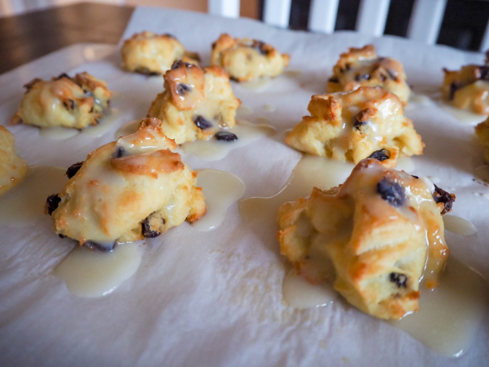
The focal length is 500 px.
Input: Tell me how far into the scene the raisin bun at (370, 237) sits, measured from the camera.
1. 32 centimetres 2. 9 centimetres 3. 17 centimetres 4. 58 centimetres
Output: 3.
Input: Could you work out the distance between the dark raisin at (391, 191) and the raisin bun at (370, 237)?
1. 2 centimetres 2. 4 centimetres
Output: 1.
Input: How far apart, point to point, are the spot at pixel (236, 192) and the spot at pixel (220, 156)? I need it in centimetres. A rough figure will do.
Output: 3 centimetres.
Input: closest to cam between the dark raisin at (391, 191) and the spot at pixel (317, 145)?
1. the spot at pixel (317, 145) 2. the dark raisin at (391, 191)
Output: 2.
Input: Distance from camera to the spot at pixel (191, 152): does it exceed 20 centimetres?
1. No 2. Yes
Output: 2.
